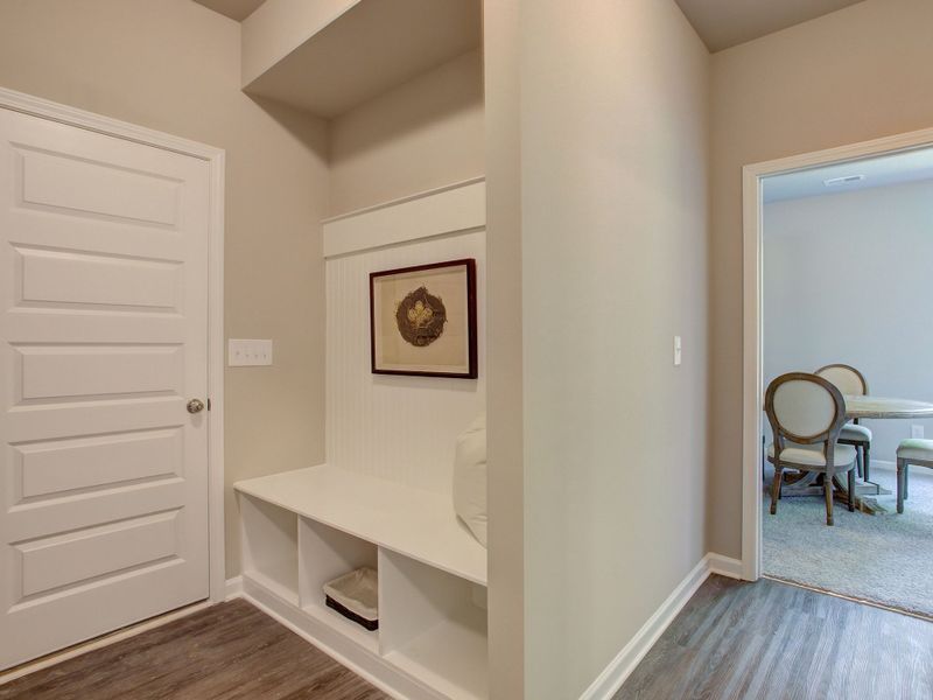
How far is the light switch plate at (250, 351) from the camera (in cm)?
244.7
